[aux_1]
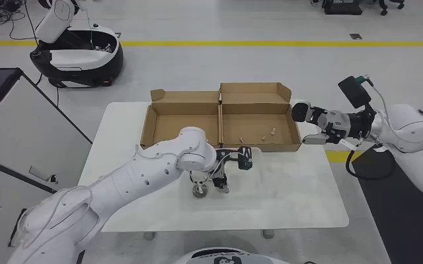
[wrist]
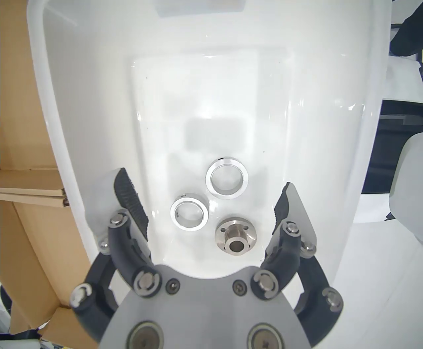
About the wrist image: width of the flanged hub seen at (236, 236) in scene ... 56 mm.
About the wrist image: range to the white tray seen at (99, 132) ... 182 mm.
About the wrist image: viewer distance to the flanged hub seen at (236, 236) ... 197 mm.
